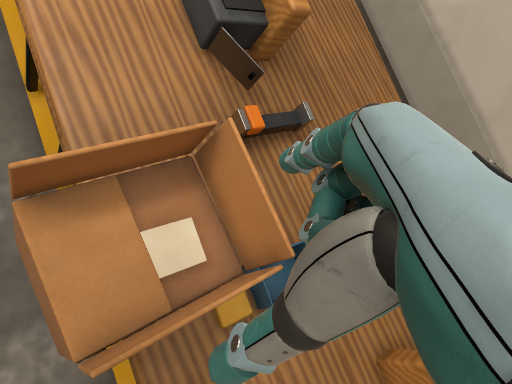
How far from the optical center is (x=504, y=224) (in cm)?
7.1

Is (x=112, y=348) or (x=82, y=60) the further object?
(x=82, y=60)

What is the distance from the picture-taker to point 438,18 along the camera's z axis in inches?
96.51

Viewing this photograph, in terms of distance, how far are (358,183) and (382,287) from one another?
0.039m

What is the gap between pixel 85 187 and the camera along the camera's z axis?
1.356ft

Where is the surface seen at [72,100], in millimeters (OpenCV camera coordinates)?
(-327, -163, 648)

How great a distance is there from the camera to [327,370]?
740 mm

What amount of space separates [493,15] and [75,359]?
2.749 metres

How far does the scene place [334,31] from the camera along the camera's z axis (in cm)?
114.5

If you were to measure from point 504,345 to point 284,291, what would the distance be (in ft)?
0.228

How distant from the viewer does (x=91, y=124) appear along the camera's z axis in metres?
0.652

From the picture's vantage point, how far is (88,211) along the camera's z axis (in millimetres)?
407

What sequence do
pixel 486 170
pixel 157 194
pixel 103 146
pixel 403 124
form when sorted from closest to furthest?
pixel 486 170
pixel 403 124
pixel 103 146
pixel 157 194

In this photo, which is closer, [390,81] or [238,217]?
[238,217]

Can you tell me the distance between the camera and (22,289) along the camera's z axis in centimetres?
113.4

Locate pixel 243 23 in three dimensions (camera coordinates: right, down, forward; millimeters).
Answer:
(-27, -370, 800)

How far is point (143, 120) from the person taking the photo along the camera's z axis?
707 mm

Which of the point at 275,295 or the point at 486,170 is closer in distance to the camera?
the point at 486,170

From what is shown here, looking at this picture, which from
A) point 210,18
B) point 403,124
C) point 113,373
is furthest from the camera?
point 113,373

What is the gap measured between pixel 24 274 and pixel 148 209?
951mm

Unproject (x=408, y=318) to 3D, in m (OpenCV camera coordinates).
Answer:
(0.035, 0.029, 0.084)

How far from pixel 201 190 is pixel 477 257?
0.440 metres

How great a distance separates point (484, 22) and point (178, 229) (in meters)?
2.589
